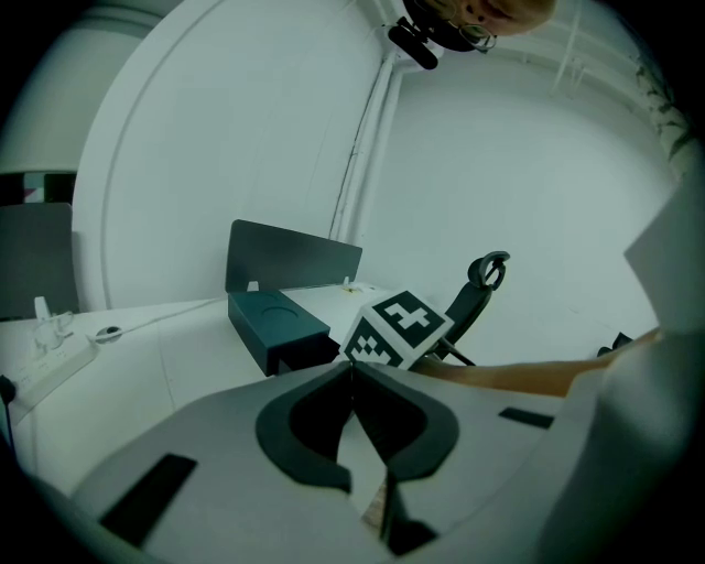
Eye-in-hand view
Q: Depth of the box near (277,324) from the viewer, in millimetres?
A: Roughly 318 mm.
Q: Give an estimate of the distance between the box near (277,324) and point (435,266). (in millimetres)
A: approx 1029 mm
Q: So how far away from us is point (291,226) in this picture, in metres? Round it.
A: 0.73 m, roughly.
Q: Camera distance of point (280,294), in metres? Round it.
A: That's 0.46 m.
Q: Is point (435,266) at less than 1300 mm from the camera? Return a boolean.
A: True
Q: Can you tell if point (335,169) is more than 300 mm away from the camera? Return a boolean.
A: True
